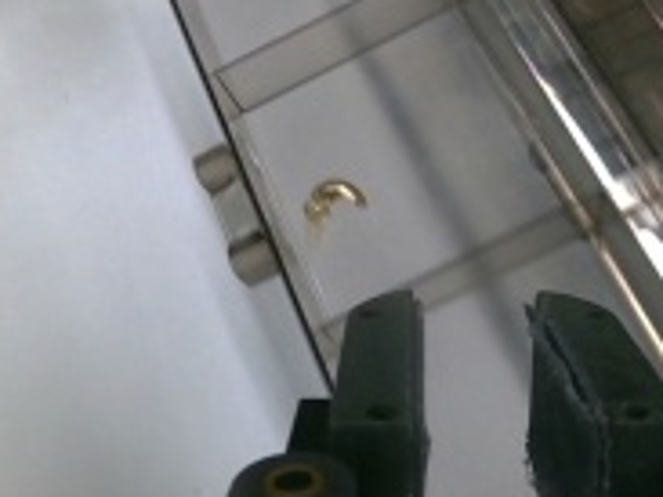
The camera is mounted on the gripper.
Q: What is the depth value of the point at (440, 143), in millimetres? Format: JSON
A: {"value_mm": 268}
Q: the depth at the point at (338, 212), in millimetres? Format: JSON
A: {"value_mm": 266}
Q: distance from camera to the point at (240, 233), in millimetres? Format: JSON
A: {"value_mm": 176}
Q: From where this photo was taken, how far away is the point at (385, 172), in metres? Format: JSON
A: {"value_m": 0.268}
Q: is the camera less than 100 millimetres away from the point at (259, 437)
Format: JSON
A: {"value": false}
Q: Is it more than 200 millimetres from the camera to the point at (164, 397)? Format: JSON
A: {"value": true}
